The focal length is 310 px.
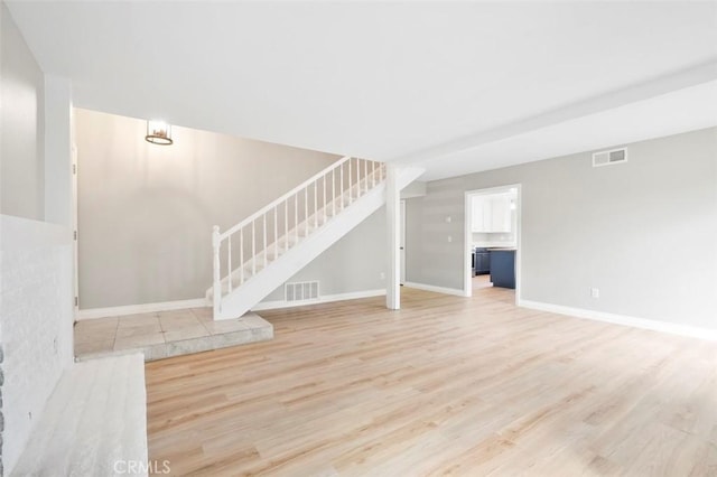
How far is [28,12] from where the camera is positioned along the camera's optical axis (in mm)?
1679

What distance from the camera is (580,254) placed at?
464 cm

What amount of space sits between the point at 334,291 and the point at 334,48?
4569 mm

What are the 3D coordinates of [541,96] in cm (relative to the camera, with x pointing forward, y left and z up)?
(272, -159, 123)

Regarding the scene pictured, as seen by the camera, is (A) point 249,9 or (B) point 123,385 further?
(B) point 123,385

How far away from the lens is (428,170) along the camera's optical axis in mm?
5836

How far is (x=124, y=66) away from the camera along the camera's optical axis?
2.24 meters

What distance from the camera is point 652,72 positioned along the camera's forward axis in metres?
2.31

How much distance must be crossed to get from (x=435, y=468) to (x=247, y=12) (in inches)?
102

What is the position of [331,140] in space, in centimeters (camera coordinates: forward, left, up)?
(396, 35, 124)

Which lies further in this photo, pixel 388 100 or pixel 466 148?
pixel 466 148

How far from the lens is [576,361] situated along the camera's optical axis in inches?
118

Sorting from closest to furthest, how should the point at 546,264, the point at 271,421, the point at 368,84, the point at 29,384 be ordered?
the point at 29,384, the point at 271,421, the point at 368,84, the point at 546,264

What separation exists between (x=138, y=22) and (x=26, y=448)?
7.31ft

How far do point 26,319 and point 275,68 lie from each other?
2070mm

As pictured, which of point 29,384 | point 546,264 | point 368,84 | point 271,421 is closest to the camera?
point 29,384

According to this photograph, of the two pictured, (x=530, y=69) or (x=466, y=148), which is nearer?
(x=530, y=69)

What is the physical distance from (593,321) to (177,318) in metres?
5.63

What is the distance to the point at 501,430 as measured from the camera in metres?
1.93

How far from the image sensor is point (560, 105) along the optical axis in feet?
9.53

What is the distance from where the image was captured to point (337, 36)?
189cm

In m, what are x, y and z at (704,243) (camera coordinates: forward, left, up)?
(3.62, -4.00, -0.06)

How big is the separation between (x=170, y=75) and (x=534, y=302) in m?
5.67
